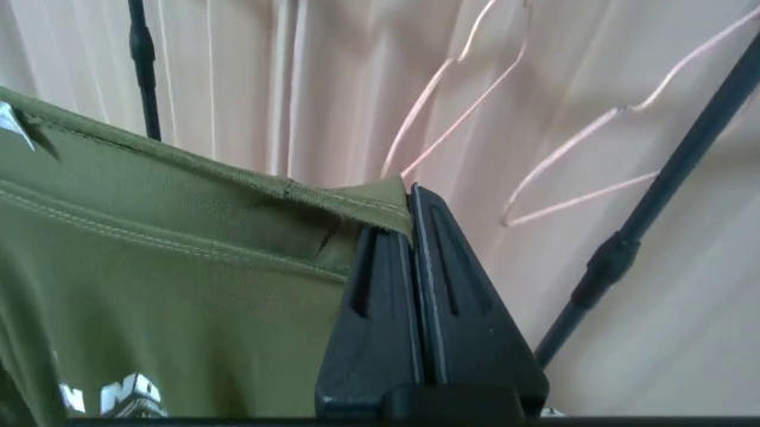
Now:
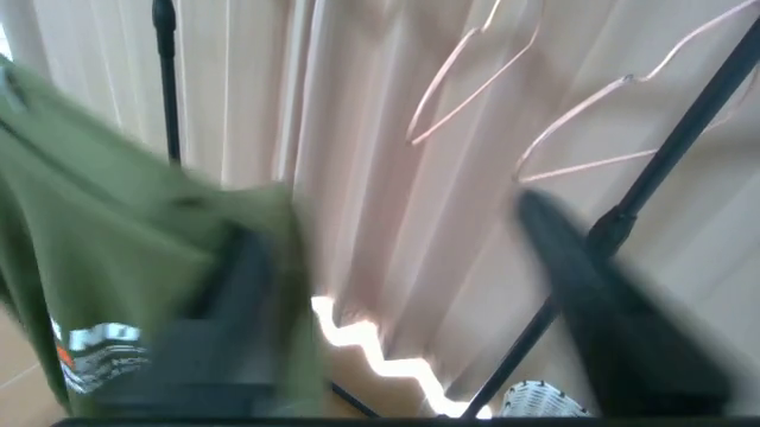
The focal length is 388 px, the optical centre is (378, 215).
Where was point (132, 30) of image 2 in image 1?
[117, 57]
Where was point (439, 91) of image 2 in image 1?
[428, 110]
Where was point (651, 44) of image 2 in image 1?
[645, 55]
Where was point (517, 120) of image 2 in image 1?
[510, 136]
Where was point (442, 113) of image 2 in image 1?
[432, 134]
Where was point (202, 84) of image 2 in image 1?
[189, 109]
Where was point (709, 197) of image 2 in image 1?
[715, 211]
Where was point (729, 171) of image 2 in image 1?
[736, 183]
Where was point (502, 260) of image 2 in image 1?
[502, 279]
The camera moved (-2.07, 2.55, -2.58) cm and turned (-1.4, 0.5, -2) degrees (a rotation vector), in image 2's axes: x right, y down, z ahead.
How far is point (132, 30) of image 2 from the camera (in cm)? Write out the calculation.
Match in image 1: (117, 57)
Lens distortion: small
Without the rotation = (117, 57) rotated by (1.4, -0.5, 2) degrees = (115, 36)
Parallax in x = 115 - 132 = -17 px
Pixels from centre = 115 - 378 = -263 px
Depth = (focal length * move right - pixels from centre * move ahead) / parallax = (388 * (-2.07) - (-263) * (-2.58)) / (-17) = (-803.16 - 678.54) / (-17) = -1481.7 / (-17) = 87.2 cm
